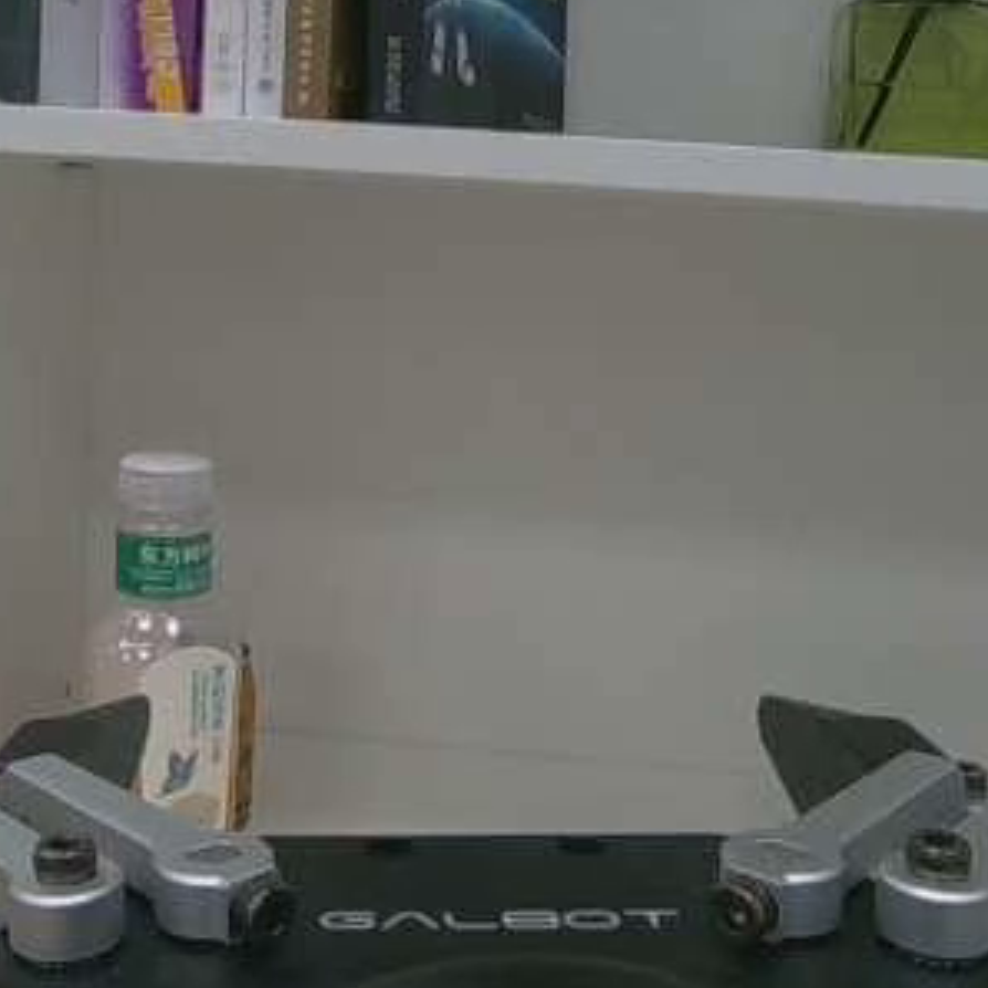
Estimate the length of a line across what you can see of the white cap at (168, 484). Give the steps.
Physical size ≈ 3.9 cm
Edges: (117, 484), (213, 484)
Size in the image = 213 - 117 = 96 px
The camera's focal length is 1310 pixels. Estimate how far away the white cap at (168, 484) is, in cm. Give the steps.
Depth = focal length * physical size / size in the image = 1310 * 3.9 / 96 = 53.2 cm
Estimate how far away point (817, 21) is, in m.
0.667
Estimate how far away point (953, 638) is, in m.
0.712
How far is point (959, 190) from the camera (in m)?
0.411
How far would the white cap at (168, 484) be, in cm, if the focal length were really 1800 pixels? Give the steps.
Depth = focal length * physical size / size in the image = 1800 * 3.9 / 96 = 73.1 cm
